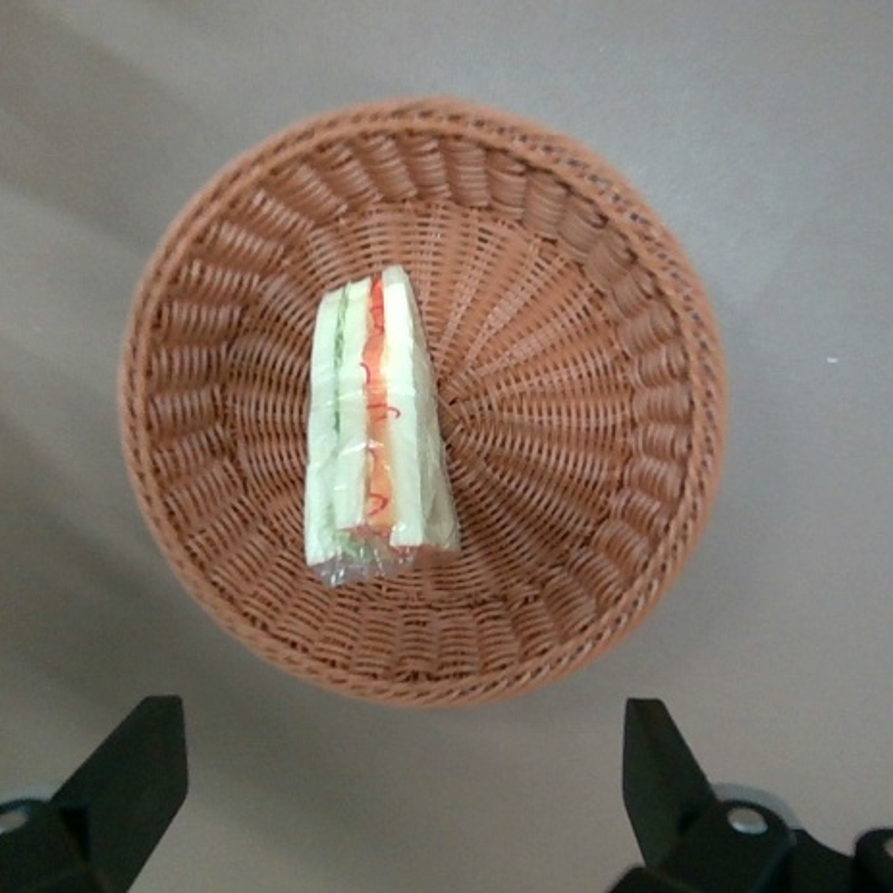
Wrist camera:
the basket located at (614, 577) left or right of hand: right
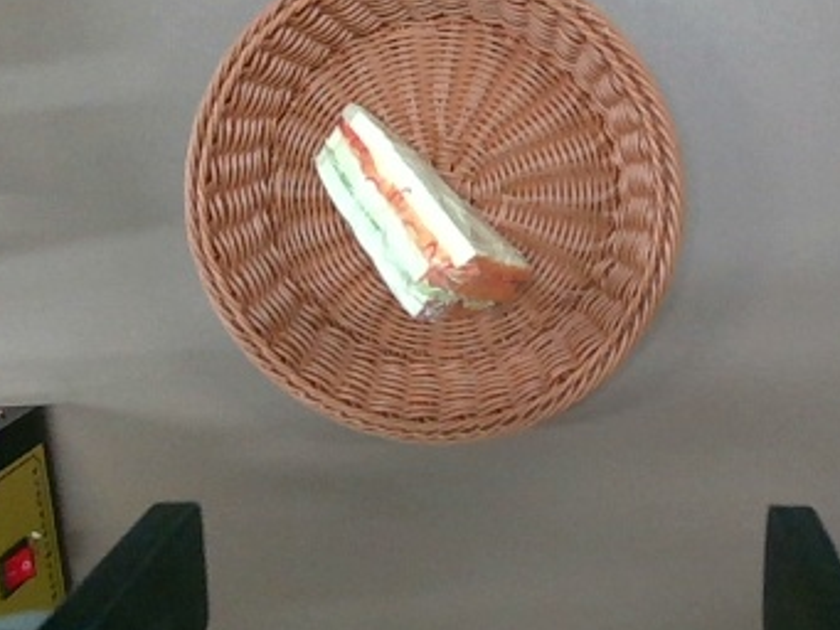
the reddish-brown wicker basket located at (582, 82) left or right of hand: right
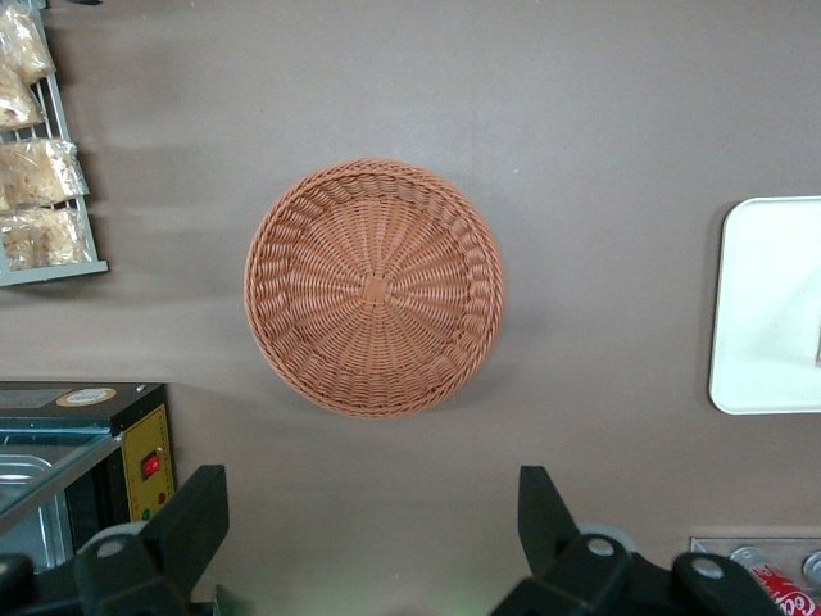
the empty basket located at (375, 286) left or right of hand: left
